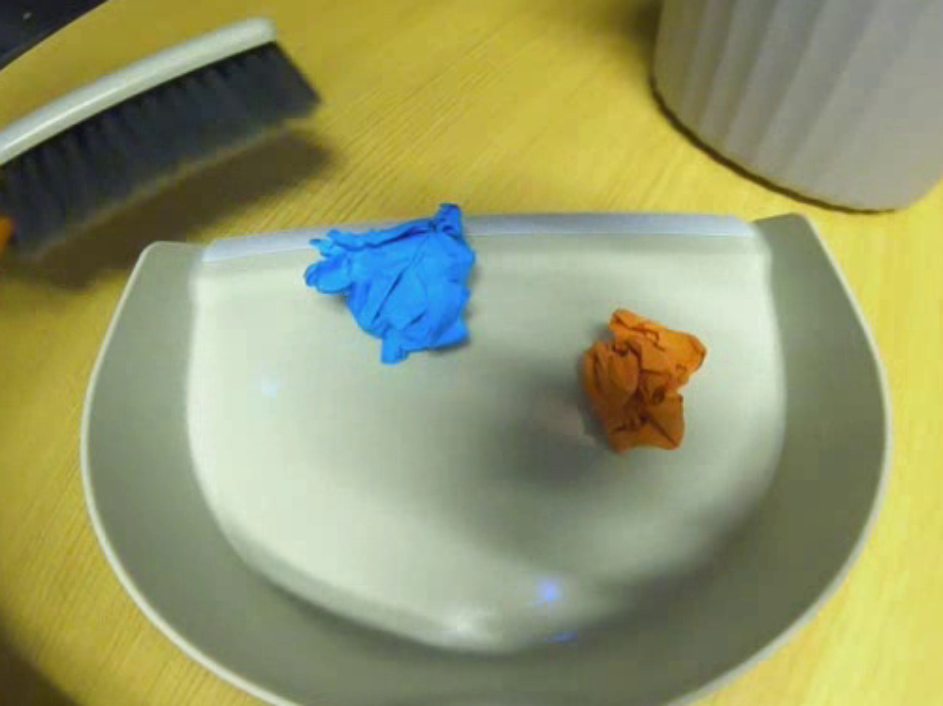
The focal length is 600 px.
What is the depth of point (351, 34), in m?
0.235
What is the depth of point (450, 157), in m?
0.198
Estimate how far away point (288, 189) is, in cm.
19.6
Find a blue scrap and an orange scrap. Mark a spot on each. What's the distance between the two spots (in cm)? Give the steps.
Blue scrap: at (399, 270), depth ≈ 15.4 cm
Orange scrap: at (633, 369), depth ≈ 15.7 cm
Difference across the image ≈ 6.9 cm
Depth difference = 15.7 − 15.4 = 0.3 cm
Distance = √(difference across the image² + depth difference²) = √(6.9² + 0.3²) = 6.9 cm
